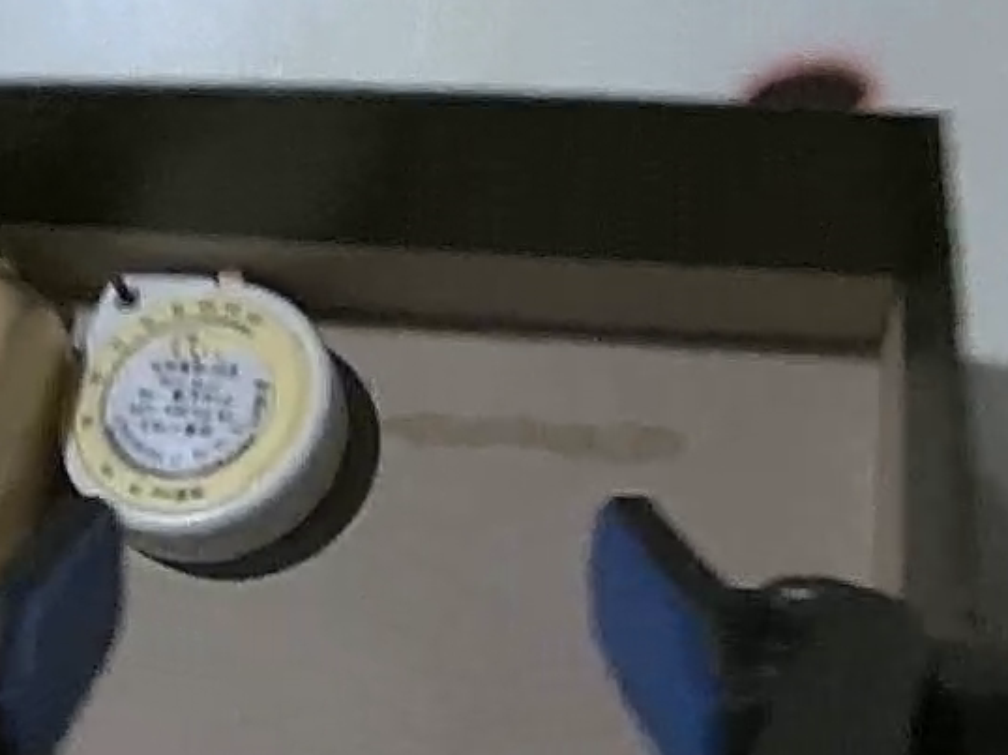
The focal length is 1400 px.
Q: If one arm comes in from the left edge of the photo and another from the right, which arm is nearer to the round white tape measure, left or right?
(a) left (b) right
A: (a) left
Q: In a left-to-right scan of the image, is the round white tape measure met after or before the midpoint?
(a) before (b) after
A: (a) before
